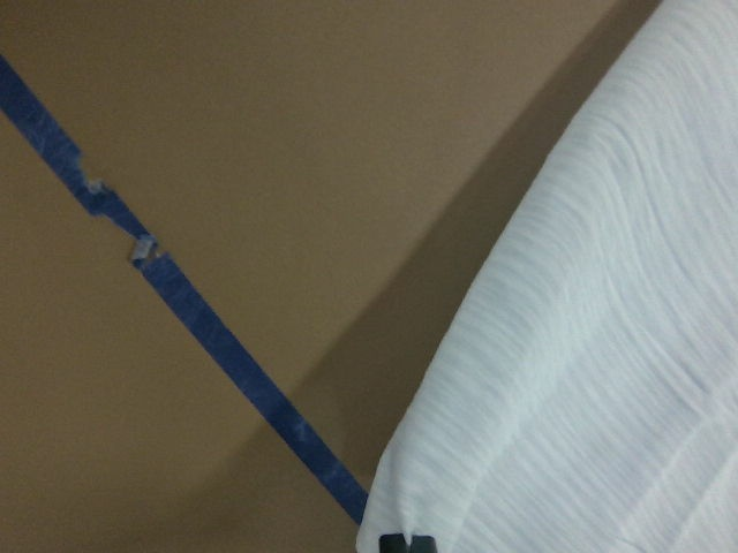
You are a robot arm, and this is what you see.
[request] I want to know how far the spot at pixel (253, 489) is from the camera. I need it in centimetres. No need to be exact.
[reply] 19 cm
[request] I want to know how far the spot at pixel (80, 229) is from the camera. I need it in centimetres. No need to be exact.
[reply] 17 cm
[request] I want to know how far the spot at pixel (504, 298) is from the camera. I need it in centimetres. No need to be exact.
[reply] 19 cm
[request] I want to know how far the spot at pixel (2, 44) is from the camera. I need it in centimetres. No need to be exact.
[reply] 16 cm
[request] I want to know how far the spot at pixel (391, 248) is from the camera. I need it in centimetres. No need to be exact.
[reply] 19 cm
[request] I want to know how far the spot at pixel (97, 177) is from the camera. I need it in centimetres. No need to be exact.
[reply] 17 cm
